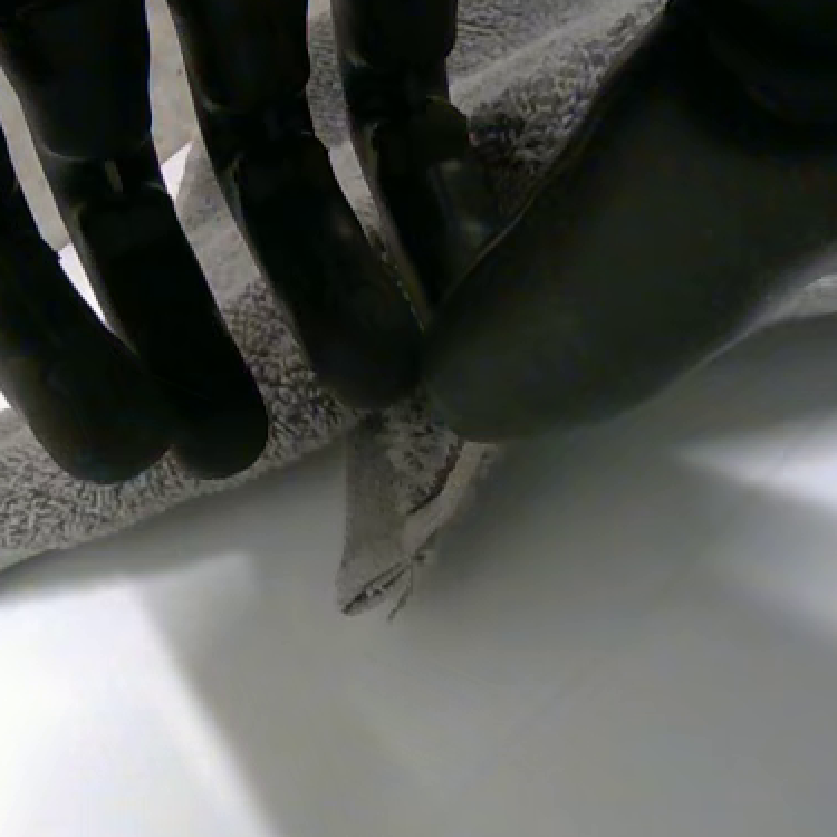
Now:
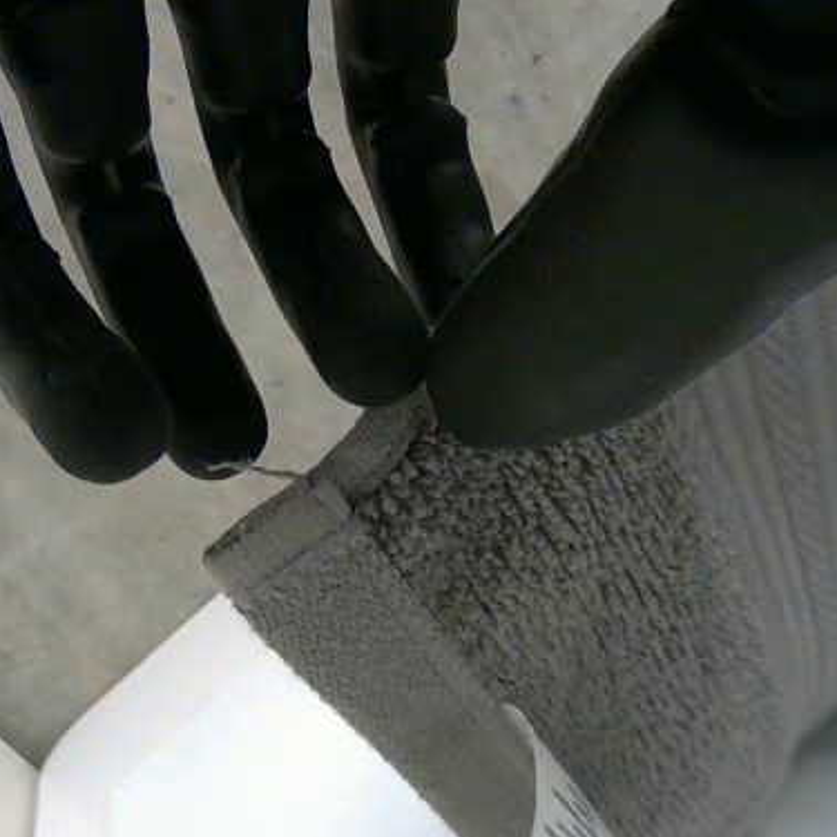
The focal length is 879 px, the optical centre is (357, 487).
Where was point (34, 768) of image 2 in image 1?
out of view
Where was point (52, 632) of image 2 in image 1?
out of view
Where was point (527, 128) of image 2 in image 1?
out of view
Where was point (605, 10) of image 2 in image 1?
out of view
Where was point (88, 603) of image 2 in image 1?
out of view
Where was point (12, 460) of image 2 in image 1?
out of view
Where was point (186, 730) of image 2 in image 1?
out of view
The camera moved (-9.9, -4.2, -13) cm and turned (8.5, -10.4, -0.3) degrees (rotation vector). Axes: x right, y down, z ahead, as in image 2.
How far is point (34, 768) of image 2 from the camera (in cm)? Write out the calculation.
Same point in image 1: out of view, so can't triangulate
Depth by eye ≈ 71.6 cm
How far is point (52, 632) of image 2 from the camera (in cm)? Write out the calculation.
Same point in image 1: out of view, so can't triangulate
Depth by eye ≈ 70.2 cm
